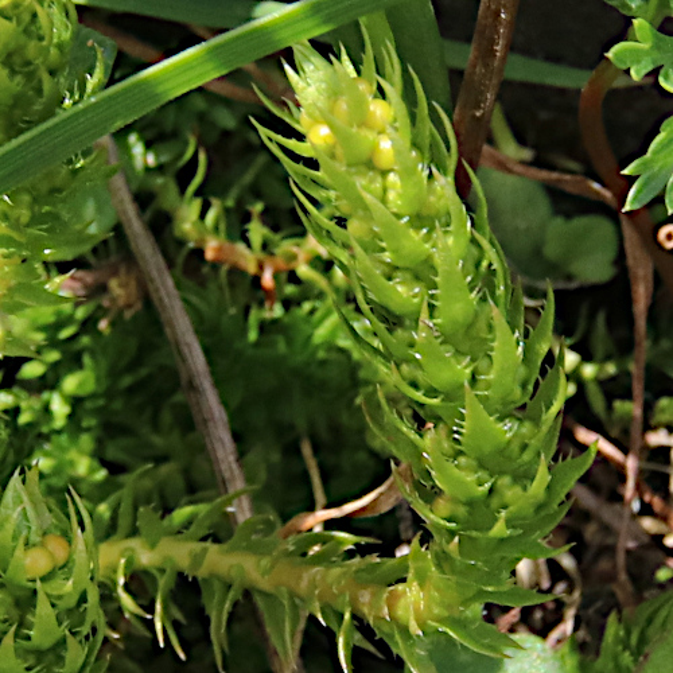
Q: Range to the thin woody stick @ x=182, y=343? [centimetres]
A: The depth is 6.4 centimetres.
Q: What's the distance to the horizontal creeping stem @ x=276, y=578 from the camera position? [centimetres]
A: About 5.3 centimetres.
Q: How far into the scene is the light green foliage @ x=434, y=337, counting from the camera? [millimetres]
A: Around 46 millimetres.
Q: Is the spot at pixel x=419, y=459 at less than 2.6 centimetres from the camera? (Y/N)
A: N
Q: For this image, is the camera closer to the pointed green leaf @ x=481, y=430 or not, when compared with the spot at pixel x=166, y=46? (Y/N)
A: Y
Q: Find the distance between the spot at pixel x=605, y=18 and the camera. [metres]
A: 0.072 metres.
